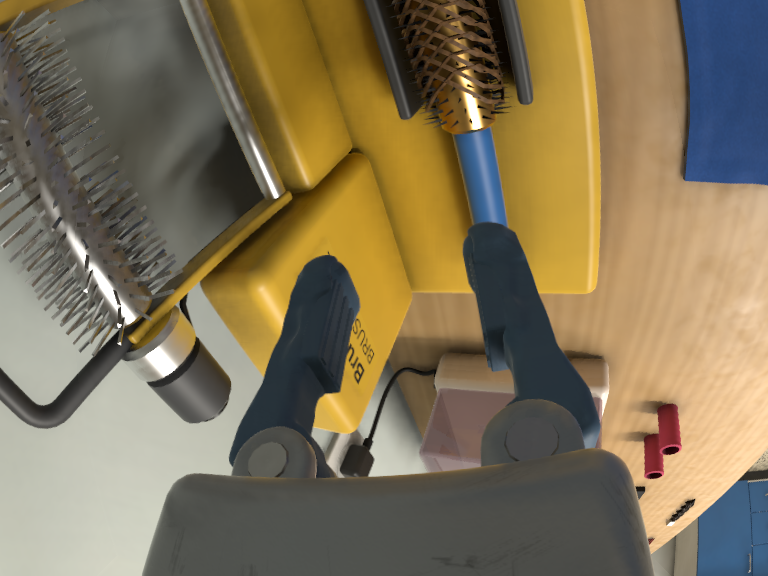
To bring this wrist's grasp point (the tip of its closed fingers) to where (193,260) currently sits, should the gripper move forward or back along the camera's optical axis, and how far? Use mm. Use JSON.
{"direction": "forward", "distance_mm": 52}

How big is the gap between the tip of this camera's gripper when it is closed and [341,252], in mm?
109

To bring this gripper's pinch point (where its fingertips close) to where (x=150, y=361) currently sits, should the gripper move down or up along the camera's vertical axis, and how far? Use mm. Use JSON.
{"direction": "down", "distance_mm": 36}

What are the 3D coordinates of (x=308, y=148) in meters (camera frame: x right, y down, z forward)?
(-0.043, -0.079, 0.211)

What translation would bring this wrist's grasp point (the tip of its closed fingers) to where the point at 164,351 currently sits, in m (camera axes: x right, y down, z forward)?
(-0.099, 0.032, 0.023)

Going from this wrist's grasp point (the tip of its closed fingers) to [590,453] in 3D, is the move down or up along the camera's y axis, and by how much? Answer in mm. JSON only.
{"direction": "down", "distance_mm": 26}

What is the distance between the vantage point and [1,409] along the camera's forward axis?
12.6 cm

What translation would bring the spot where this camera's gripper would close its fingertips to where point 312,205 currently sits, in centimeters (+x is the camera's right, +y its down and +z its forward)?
(-4.6, -3.9, 8.5)

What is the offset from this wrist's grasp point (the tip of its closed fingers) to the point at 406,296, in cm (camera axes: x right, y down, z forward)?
(1.0, 1.2, 19.3)

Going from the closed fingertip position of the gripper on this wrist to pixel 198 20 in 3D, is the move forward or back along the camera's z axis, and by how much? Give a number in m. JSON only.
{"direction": "forward", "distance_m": 0.020}

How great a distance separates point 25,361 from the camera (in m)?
0.143

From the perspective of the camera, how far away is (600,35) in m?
0.200

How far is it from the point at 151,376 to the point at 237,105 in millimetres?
133

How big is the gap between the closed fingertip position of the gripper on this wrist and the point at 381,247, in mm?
153

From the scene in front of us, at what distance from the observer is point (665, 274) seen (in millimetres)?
298

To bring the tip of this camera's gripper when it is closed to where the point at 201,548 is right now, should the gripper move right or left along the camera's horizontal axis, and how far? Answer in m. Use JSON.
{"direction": "left", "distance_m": 0.034}

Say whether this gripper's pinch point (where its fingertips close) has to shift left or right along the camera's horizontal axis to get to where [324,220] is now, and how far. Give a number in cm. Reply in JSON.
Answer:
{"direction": "left", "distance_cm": 4.0}

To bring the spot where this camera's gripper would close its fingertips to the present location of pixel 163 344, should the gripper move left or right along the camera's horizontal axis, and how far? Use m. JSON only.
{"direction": "left", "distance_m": 0.099}
